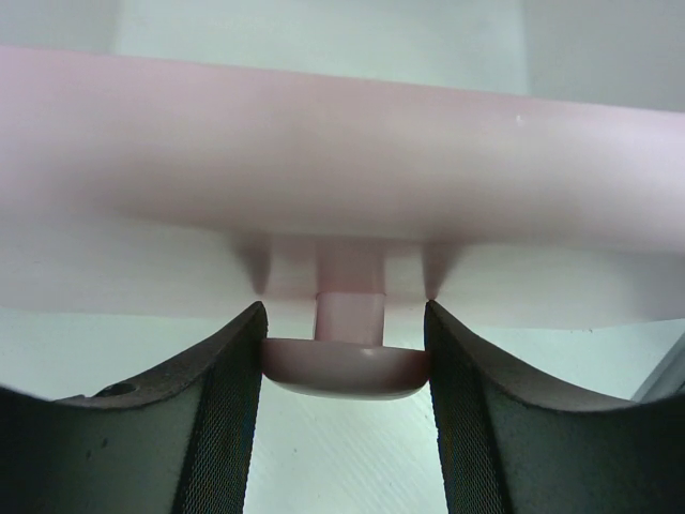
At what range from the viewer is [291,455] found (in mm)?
289

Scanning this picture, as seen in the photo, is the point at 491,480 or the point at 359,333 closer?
the point at 491,480

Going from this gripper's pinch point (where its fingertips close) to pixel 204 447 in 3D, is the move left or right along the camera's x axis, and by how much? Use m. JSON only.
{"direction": "left", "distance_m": 0.027}

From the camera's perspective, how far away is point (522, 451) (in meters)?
0.06

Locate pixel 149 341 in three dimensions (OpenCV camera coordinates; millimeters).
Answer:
(-140, 58, 294)

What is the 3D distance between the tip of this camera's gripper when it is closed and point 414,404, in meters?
0.19

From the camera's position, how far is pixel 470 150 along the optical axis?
0.287ft

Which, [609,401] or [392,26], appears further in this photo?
[392,26]

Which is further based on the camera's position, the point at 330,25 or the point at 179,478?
the point at 330,25

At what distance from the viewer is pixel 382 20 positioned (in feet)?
0.92

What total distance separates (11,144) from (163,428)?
0.217 ft

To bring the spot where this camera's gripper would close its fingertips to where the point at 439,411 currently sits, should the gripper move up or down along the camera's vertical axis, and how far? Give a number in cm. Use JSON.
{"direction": "down", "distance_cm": 2.5}

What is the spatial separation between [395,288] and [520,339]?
0.24 m

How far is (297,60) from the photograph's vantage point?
26.9 centimetres

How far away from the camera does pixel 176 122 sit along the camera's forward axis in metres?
0.08

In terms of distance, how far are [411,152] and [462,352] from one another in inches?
1.85

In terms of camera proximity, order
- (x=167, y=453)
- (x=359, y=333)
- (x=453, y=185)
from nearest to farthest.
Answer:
(x=167, y=453)
(x=453, y=185)
(x=359, y=333)

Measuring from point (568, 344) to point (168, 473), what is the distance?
343 millimetres

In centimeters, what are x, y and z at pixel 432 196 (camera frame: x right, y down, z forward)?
(1.9, -1.4, 9.2)

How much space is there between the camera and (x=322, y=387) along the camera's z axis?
0.375 ft

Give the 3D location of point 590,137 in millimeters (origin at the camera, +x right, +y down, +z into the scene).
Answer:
(51, -26, 89)

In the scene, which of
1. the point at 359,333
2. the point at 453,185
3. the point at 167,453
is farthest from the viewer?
the point at 359,333

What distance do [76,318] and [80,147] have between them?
256mm

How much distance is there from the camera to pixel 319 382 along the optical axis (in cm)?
11.3

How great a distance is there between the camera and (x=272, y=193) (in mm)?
90

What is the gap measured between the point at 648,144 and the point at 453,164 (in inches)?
1.71

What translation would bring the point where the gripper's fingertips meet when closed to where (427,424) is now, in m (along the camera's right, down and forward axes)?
(0.060, 0.103, 0.157)
